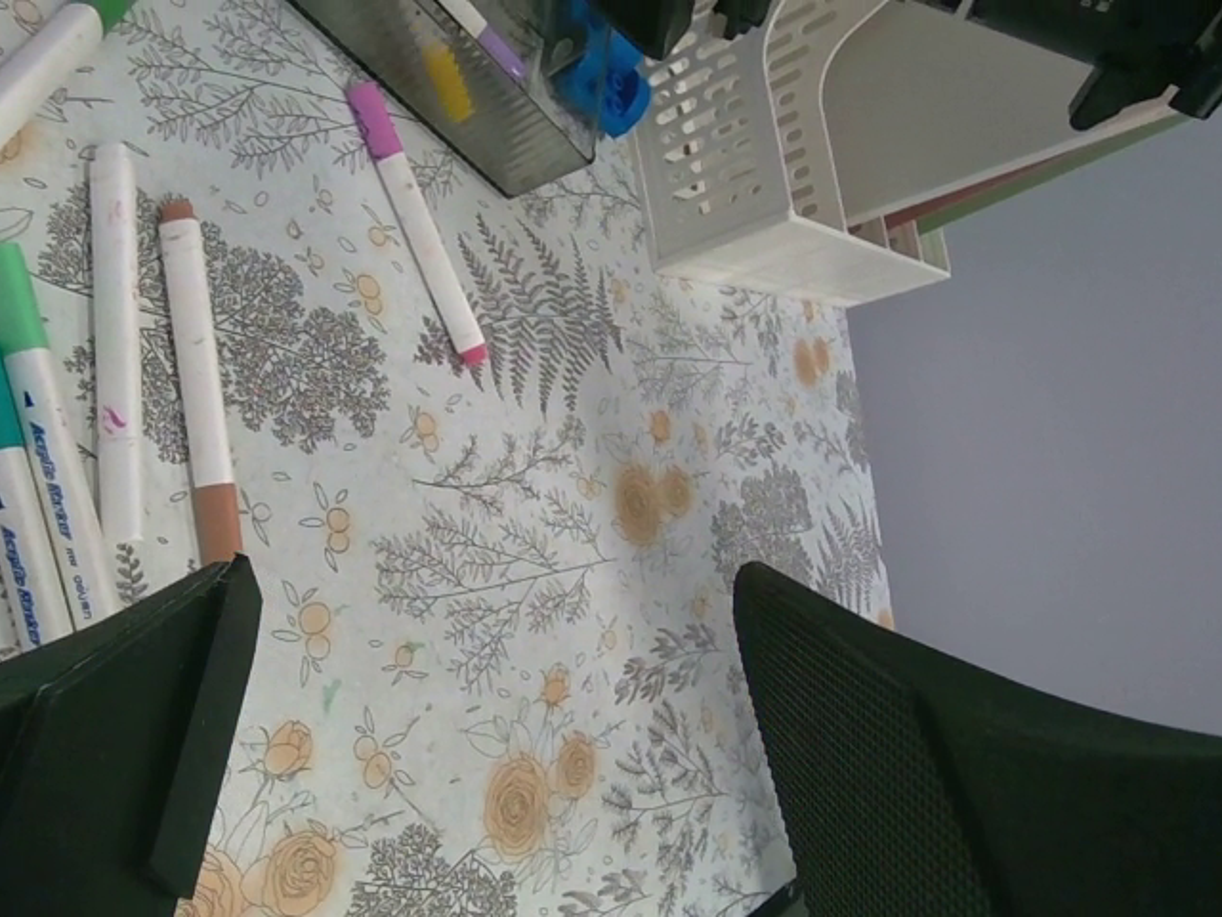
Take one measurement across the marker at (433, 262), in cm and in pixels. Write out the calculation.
Real size ≈ 12.5 cm
Endpoints: (359, 84), (476, 364)
Size in the image = √((476 − 359)² + (364 − 84)²) = 303 px
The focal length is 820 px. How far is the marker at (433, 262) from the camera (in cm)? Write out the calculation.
Depth = focal length × real size / size in the image = 820 × 12.5 / 303 = 33.8 cm
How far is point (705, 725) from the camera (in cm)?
46.1
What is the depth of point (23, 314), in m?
0.224
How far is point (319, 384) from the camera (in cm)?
30.5
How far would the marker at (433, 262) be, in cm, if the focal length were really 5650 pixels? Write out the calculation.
Depth = focal length × real size / size in the image = 5650 × 12.5 / 303 = 233.1 cm
